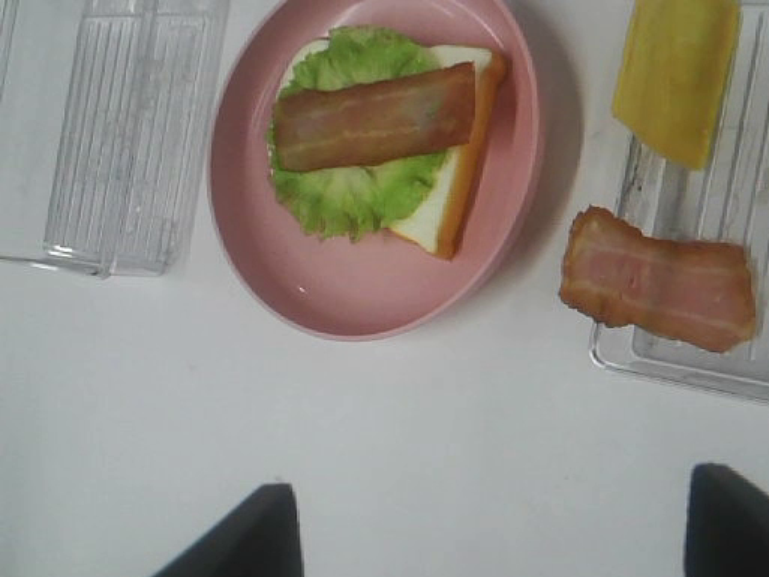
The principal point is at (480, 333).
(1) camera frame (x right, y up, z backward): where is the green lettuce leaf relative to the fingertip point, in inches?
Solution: (-3.0, 4.0, -11.1)
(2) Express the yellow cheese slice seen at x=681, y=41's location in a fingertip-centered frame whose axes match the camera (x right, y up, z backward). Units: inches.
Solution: (3.4, 6.1, -7.9)
